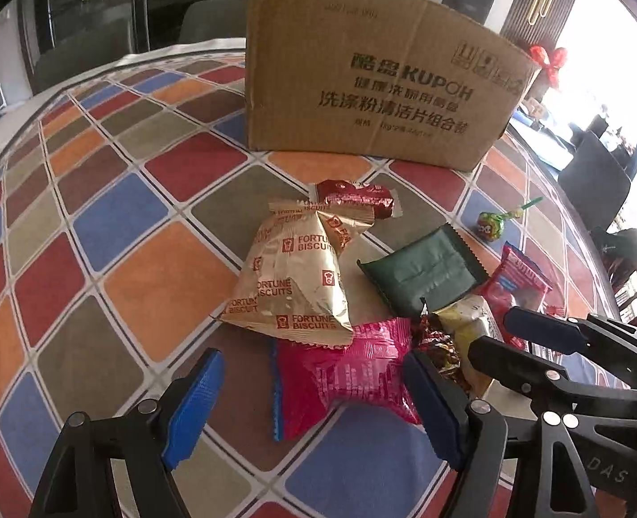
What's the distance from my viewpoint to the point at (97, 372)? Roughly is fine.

10 centimetres.

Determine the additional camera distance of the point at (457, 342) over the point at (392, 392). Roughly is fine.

3 centimetres.

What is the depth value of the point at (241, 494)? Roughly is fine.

9 centimetres.

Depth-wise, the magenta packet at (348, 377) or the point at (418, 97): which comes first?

The magenta packet at (348, 377).

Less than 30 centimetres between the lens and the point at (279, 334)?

Yes.

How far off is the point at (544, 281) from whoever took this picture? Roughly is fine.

15 centimetres.

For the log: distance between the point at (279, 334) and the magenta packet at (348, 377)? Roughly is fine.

4 centimetres.

